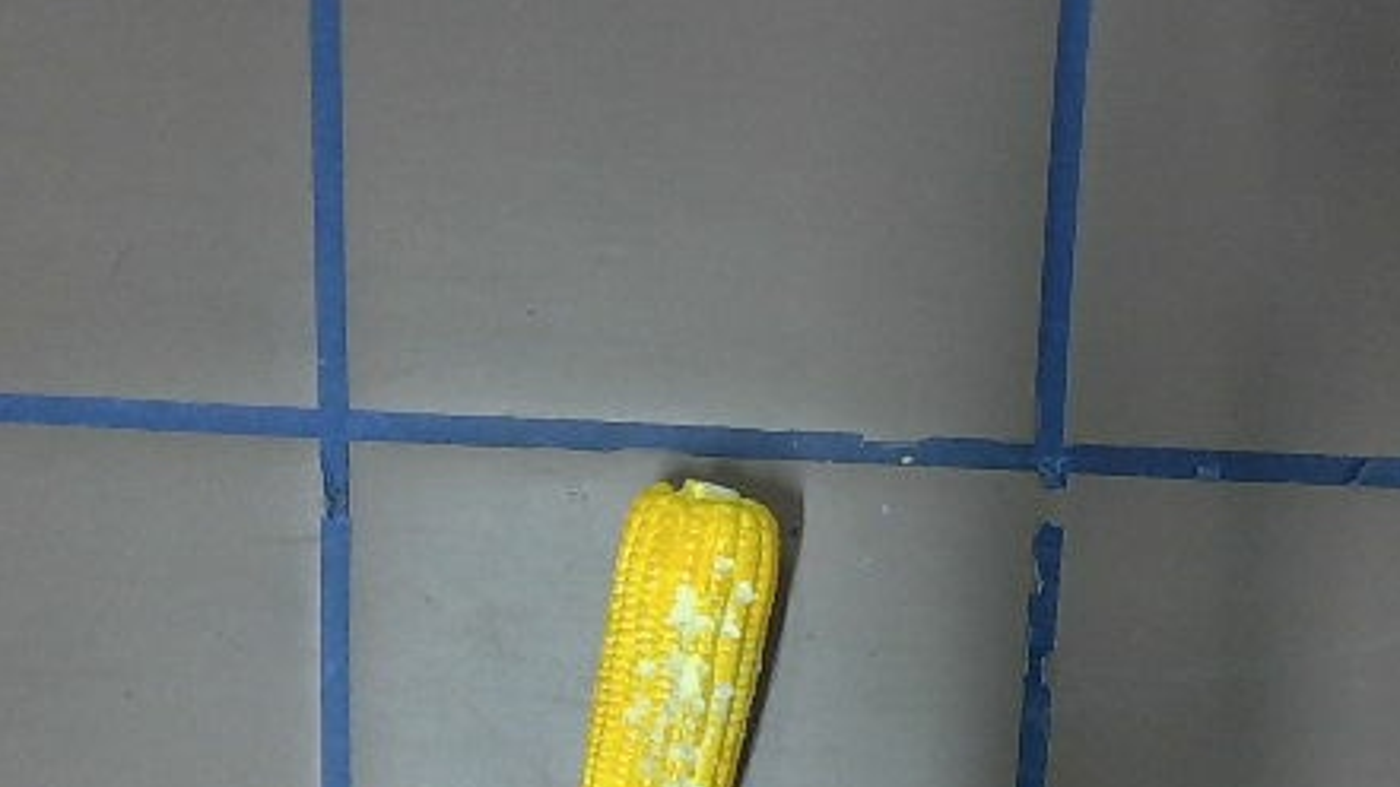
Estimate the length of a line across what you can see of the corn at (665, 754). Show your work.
Actual span ≈ 4.9 cm
Edges: (587, 739), (736, 768)
Span in pixels = sqrt((736 - 587)^2 + (768 - 739)^2) = 152 px
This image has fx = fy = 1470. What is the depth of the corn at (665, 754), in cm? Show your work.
Depth = focal length * actual span / span in pixels = 1470 * 4.9 / 152 = 47.4 cm
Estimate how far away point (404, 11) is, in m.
0.466
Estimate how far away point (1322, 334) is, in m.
0.480
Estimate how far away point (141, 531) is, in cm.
49.3
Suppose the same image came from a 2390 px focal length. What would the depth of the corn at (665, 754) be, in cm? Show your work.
Depth = focal length * actual span / span in pixels = 2390 * 4.9 / 152 = 77.0 cm
